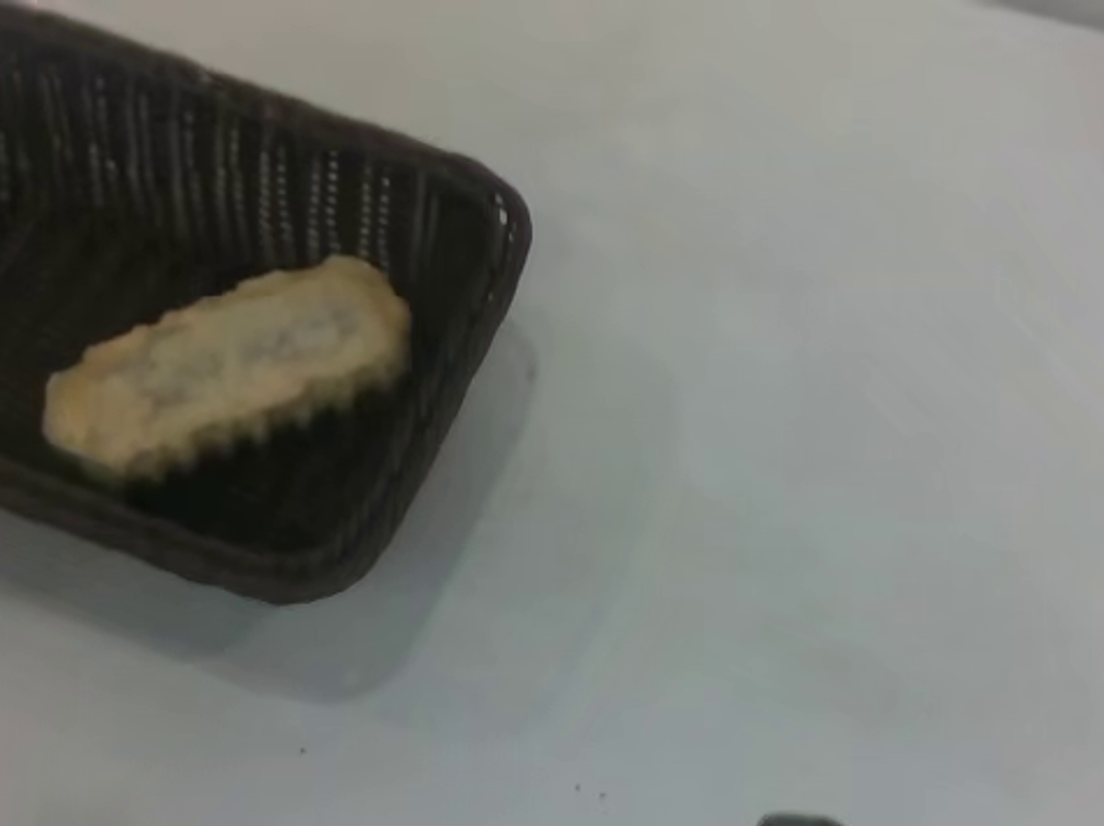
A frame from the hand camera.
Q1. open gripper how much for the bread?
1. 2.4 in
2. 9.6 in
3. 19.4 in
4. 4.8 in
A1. 1. 2.4 in

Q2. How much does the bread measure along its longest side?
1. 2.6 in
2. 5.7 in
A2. 2. 5.7 in

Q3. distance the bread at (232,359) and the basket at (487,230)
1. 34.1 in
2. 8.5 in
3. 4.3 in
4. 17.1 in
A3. 3. 4.3 in

